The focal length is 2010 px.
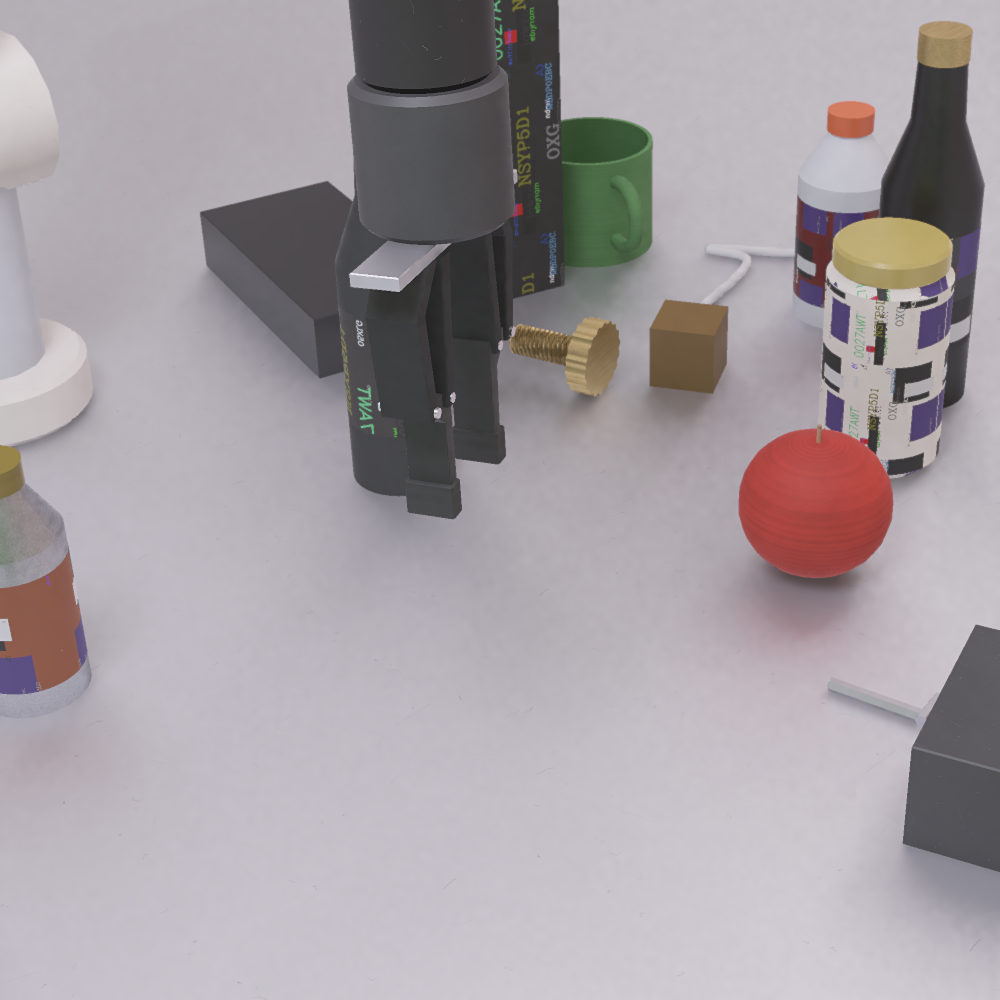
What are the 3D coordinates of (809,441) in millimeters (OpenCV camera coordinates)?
(163, -31, 1059)

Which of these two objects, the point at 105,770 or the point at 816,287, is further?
the point at 816,287

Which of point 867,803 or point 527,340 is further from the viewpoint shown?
point 527,340

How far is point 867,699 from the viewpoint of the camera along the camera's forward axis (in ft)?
3.240

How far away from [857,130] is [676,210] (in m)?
0.247

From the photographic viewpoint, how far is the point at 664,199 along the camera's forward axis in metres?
1.514

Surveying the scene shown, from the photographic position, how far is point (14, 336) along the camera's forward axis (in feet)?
4.030

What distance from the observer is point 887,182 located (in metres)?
1.177

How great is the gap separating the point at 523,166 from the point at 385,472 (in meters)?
0.280

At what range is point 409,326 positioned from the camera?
80.0 cm

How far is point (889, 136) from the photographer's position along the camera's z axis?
5.253ft

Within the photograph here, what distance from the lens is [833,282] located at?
1.121 meters

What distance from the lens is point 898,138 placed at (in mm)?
1597

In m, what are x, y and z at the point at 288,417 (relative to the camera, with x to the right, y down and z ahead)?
(-0.132, -0.052, 1.254)

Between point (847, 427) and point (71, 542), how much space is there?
448 mm

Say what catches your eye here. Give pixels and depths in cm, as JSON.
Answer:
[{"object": "bolt", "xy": [574, 352], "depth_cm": 123.7}, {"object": "hex key", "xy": [882, 701], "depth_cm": 98.4}]

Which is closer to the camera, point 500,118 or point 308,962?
point 500,118

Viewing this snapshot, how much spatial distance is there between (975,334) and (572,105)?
498mm
